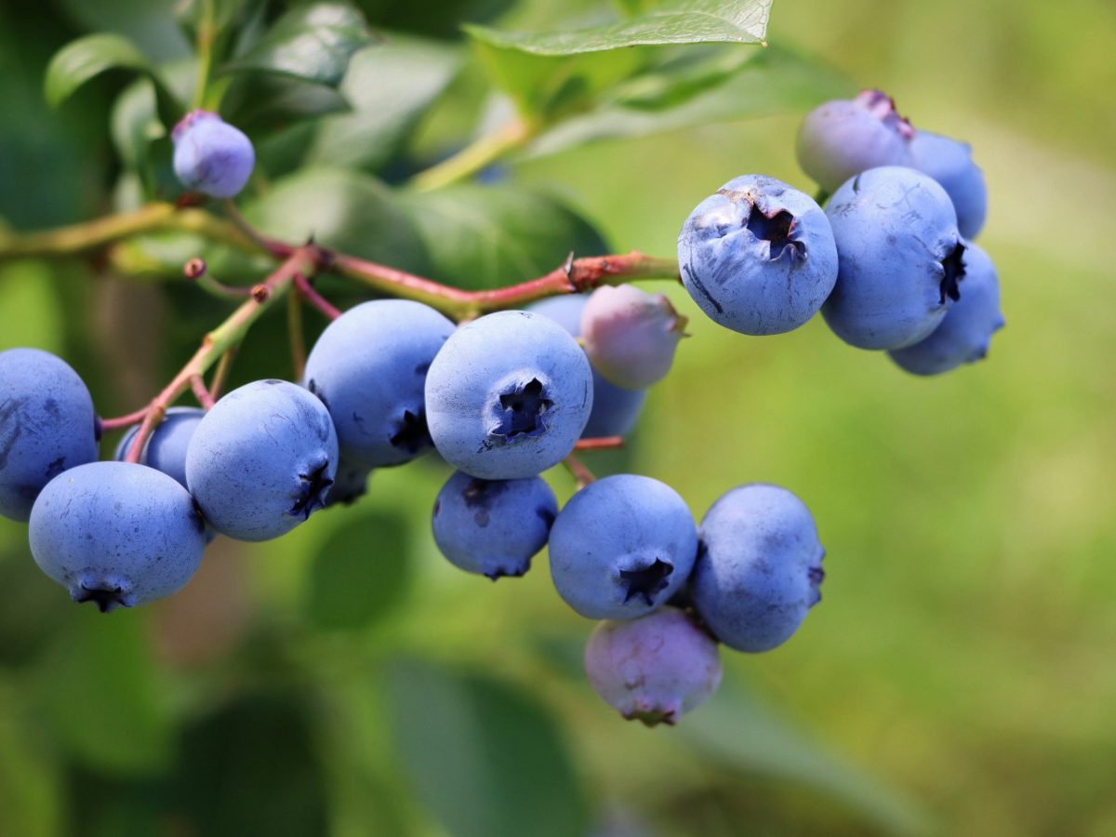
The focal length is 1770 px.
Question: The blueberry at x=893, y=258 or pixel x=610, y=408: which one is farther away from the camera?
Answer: pixel x=610, y=408

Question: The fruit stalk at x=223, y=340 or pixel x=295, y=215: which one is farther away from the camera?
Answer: pixel x=295, y=215

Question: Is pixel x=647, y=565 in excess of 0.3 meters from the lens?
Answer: no

